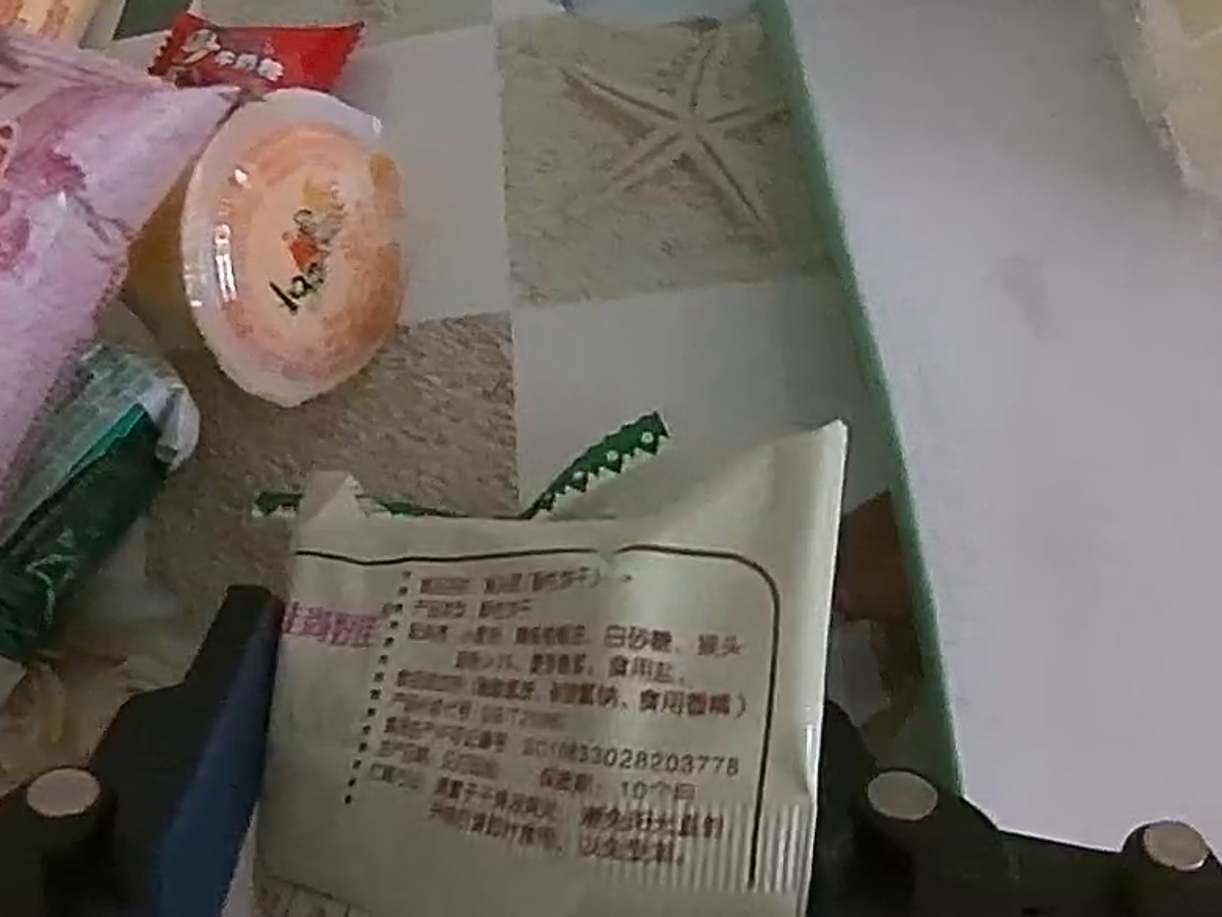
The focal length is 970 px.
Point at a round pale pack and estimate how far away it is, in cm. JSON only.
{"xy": [292, 202], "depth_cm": 14.0}
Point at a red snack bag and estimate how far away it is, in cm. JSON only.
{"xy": [257, 60], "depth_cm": 17.1}
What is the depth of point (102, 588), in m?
0.156
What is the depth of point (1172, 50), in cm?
10.4
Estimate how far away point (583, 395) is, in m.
0.150
